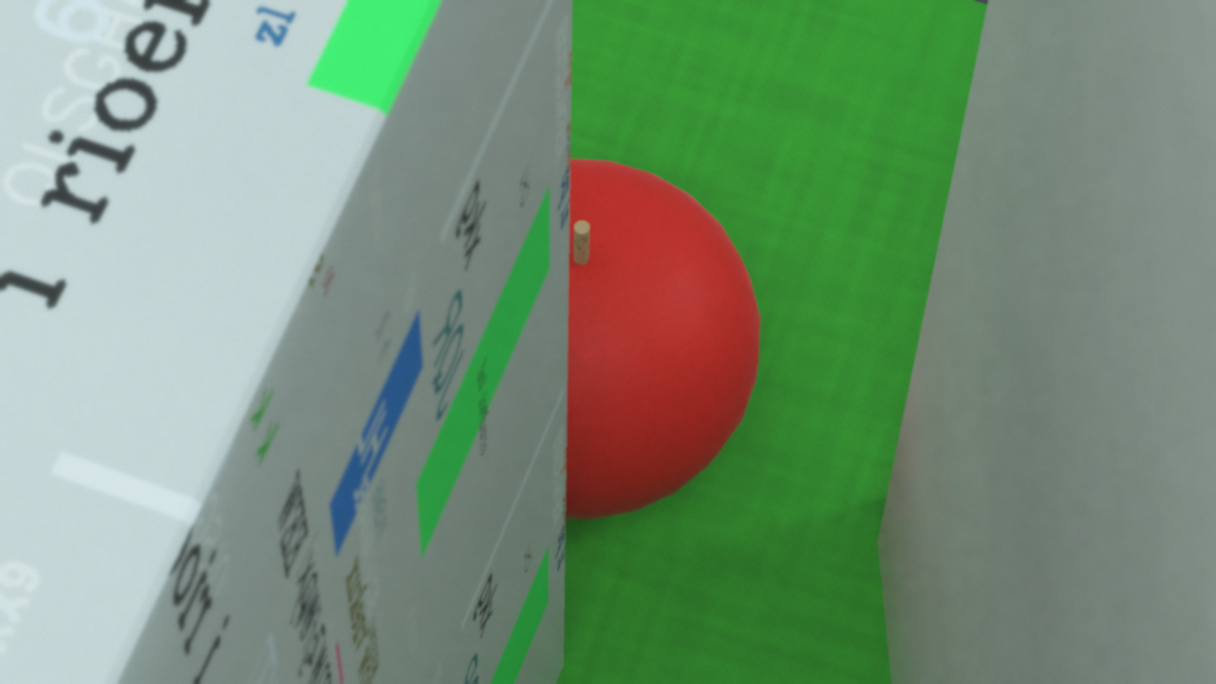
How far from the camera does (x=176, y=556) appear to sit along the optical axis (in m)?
0.320

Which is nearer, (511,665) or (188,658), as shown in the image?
(188,658)

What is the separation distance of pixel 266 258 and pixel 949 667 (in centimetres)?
21.1

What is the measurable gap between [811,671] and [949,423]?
9.8 centimetres

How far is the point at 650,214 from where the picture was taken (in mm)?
575

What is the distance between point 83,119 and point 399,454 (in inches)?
2.97

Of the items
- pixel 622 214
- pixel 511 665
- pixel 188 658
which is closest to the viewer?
pixel 188 658

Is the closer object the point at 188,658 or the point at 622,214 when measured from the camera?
the point at 188,658

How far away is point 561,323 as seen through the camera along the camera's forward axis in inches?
18.87

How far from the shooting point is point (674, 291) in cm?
56.9

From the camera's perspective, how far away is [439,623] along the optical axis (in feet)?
1.524

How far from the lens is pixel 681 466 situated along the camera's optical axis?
1.897 ft

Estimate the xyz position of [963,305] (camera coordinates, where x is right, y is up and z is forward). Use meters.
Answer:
(0.049, 0.005, 0.490)

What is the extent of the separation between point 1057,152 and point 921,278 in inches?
8.80

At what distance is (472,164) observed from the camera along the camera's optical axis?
0.389m

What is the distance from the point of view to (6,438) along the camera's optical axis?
32.5cm

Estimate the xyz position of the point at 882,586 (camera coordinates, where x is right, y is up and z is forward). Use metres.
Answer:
(0.047, -0.042, 0.603)

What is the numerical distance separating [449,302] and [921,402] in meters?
0.154

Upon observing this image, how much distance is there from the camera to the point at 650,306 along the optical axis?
22.29 inches

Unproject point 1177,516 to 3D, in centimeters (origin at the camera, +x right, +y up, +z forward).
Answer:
(5.6, -1.7, 34.7)

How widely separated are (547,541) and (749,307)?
70 millimetres

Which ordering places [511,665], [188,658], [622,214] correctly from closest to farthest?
[188,658] < [511,665] < [622,214]

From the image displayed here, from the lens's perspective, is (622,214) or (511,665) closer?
(511,665)
